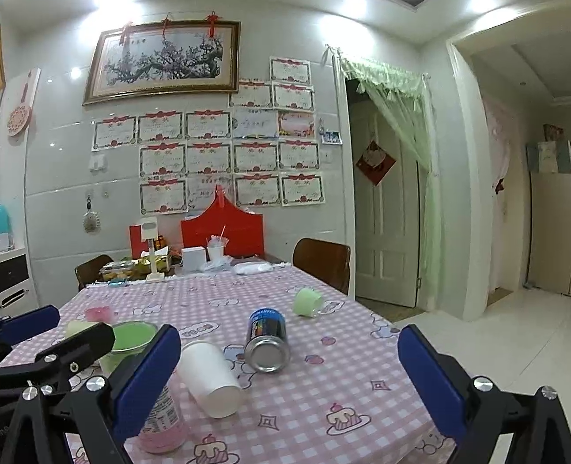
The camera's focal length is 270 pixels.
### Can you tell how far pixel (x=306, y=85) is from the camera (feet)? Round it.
5 feet

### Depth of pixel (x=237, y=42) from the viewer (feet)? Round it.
5 feet

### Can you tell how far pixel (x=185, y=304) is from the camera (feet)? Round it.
2 feet

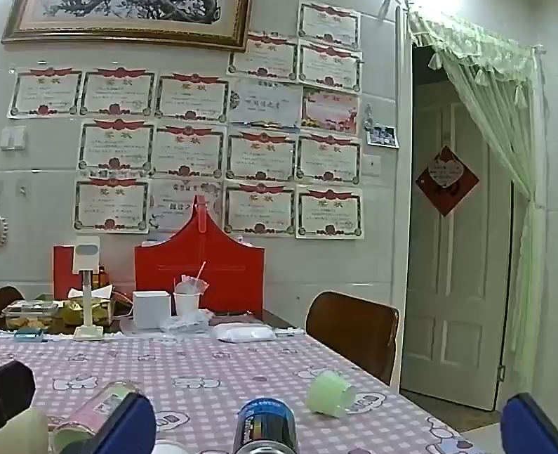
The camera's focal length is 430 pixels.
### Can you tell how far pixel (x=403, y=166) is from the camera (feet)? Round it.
6 feet

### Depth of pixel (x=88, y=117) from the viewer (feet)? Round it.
5 feet

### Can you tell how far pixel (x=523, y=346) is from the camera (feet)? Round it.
7 feet

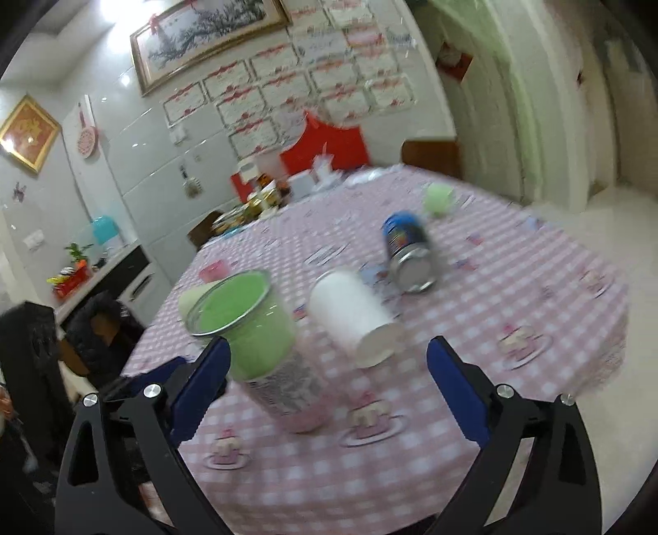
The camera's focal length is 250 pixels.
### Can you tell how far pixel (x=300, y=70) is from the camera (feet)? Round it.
4 feet

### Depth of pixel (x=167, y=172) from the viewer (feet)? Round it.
4 feet

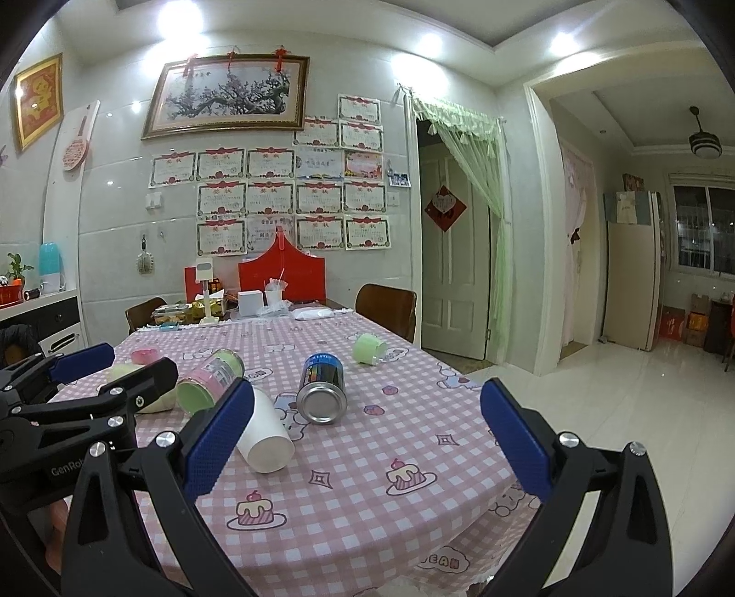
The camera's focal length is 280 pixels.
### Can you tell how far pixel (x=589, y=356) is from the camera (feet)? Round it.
7 feet

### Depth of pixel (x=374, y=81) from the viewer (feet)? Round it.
5 feet

